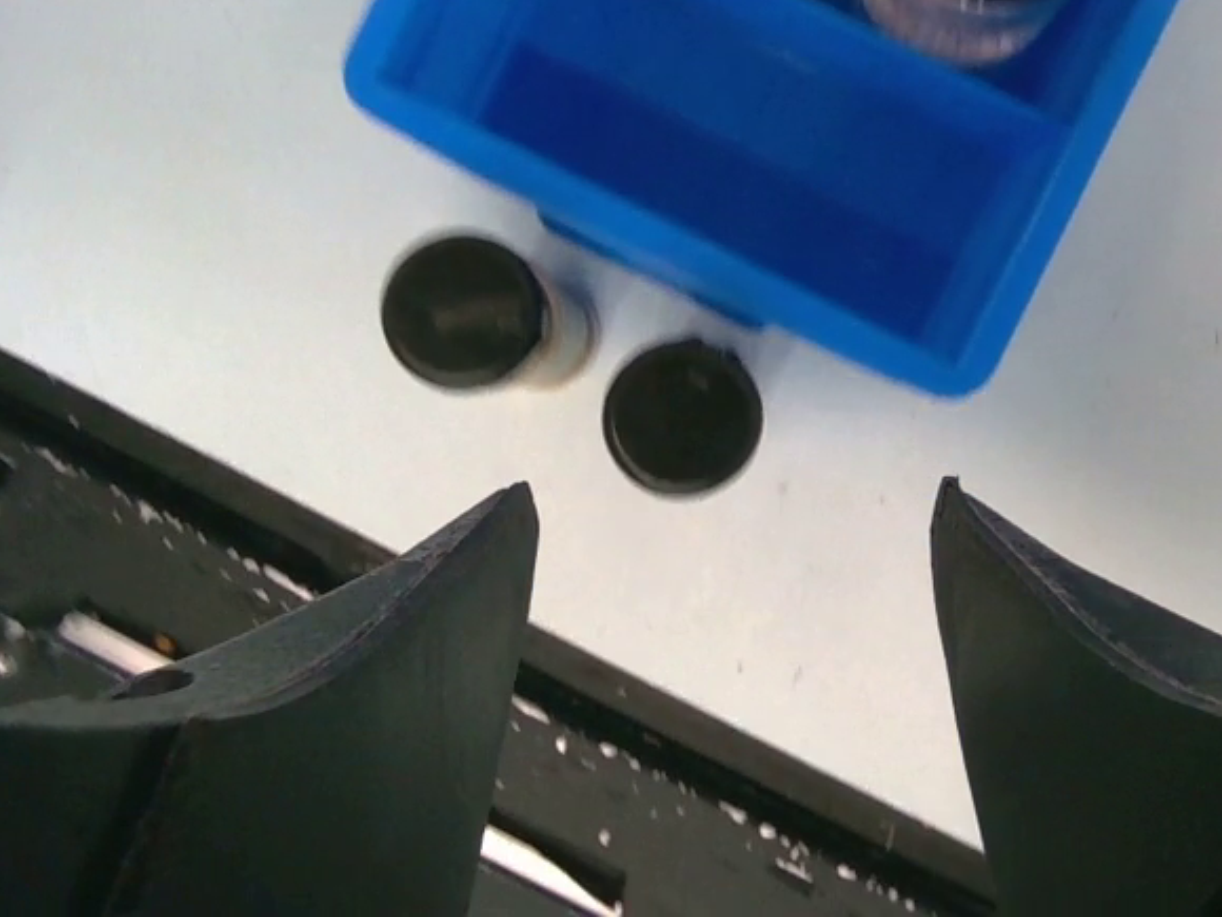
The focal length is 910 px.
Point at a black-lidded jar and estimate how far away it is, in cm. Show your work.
Position in the image: (487, 327)
Endpoints: (488, 241), (488, 386)
Span in the image = 386 - 241 = 145 px
True span ~ 3.7 cm
Depth = focal length * true span / span in the image = 910 * 3.7 / 145 = 23.2 cm
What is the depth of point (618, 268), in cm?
33.5
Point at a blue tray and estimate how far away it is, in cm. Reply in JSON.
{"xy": [829, 180], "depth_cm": 32.8}
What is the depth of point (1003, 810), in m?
0.111
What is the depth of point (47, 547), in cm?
33.5
